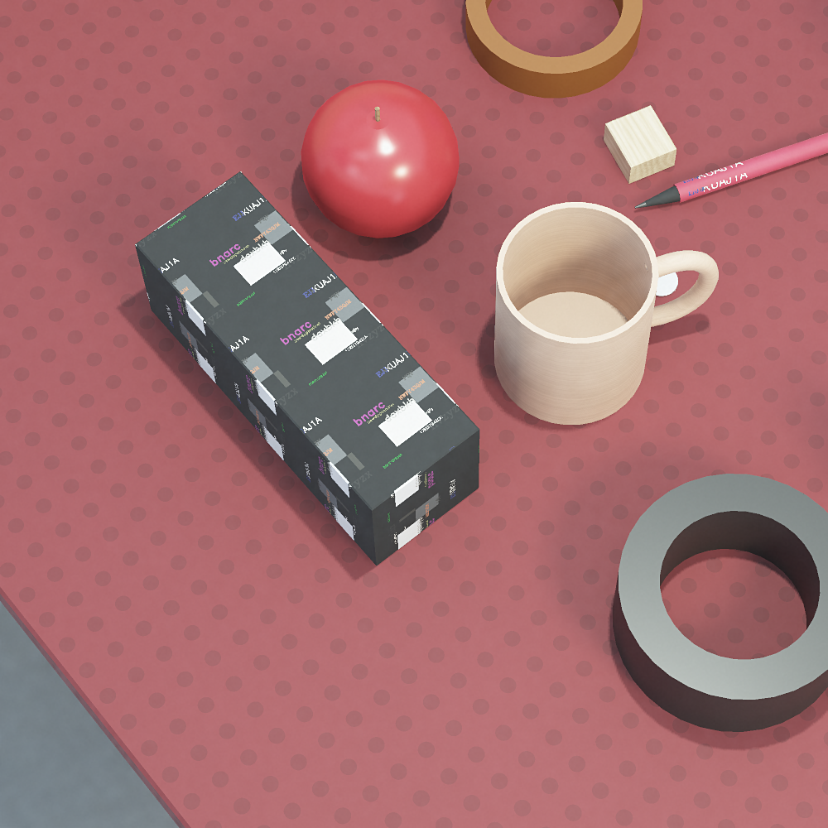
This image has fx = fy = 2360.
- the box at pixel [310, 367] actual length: 201 mm
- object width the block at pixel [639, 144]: 31 mm
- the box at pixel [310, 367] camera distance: 1150 mm
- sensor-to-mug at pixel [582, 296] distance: 1241 mm
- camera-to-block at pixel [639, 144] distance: 1264 mm
